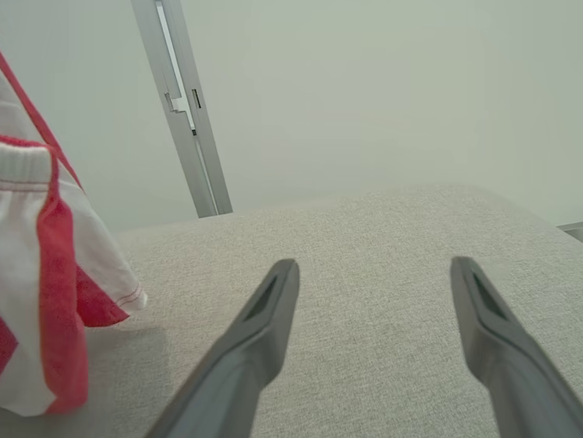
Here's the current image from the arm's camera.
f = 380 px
Q: From the camera's point of view, how much farther is point (399, 115) than point (535, 435)? (in inches) Digits only.
A: 28.6
Q: Which has the lower depth value, point (134, 41) or point (530, 281)?
A: point (530, 281)
Q: Tell me the distance from the viewpoint to point (481, 170). (in inches) Digits only.
A: 33.1
Q: What's the range from the camera to point (87, 108)? (in inches) Digits only.
A: 29.3
Q: Range to point (400, 127)? (in inches) Digits only.
A: 31.2
